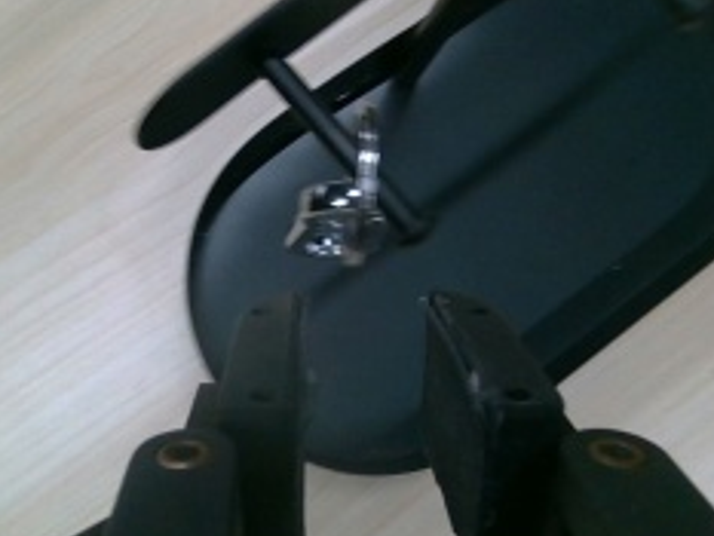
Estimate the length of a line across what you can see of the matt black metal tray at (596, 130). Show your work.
Real size ≈ 16.0 cm
Edges: (397, 39), (606, 345)
Size in the image = √((606 - 397)² + (345 - 39)²) = 371 px
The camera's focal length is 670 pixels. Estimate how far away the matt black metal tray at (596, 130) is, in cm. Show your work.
Depth = focal length × real size / size in the image = 670 × 16.0 / 371 = 28.9 cm
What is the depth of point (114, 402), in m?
0.281
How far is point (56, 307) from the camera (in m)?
0.284
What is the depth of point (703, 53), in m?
0.311
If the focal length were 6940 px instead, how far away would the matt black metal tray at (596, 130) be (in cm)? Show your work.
Depth = focal length × real size / size in the image = 6940 × 16.0 / 371 = 299.3 cm
